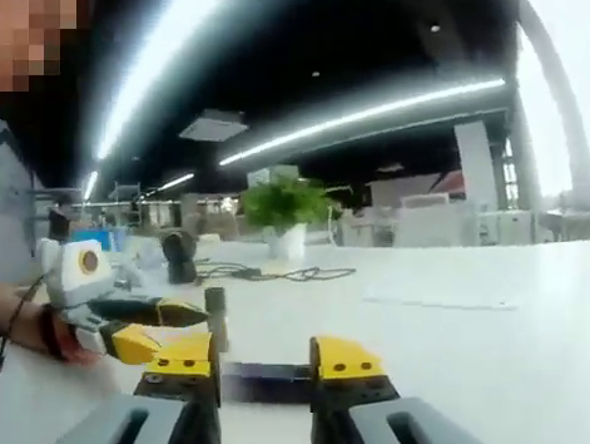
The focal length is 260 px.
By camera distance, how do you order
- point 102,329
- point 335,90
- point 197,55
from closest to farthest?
point 102,329 → point 197,55 → point 335,90

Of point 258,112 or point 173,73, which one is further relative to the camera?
point 258,112

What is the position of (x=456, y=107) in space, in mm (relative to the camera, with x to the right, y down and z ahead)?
(2697, -1830, 3487)

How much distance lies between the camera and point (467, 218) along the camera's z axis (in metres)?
1.125

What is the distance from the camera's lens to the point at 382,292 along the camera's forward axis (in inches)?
19.46

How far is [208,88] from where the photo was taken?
3.154 meters

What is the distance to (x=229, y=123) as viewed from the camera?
4.121m

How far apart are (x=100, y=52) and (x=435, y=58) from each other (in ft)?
12.912

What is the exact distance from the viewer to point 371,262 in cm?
79.5

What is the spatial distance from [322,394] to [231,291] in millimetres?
545

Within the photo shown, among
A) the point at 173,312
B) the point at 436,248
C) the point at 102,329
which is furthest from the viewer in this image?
the point at 436,248

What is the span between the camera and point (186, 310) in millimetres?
235

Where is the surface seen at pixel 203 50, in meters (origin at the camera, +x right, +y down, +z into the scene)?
(-0.985, -1.898, 2.375)

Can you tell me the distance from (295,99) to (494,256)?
3673 millimetres

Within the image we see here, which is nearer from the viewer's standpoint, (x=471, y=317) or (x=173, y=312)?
(x=173, y=312)

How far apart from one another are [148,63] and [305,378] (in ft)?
10.951

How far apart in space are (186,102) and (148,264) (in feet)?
11.171

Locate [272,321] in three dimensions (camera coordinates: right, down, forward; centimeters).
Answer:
(-3.3, 15.6, 39.5)

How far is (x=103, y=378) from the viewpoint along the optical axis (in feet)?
0.630

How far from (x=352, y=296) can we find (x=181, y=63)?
3.189m

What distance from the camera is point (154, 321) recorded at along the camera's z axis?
23.4 centimetres

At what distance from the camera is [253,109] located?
12.895 ft

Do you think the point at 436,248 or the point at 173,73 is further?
the point at 173,73
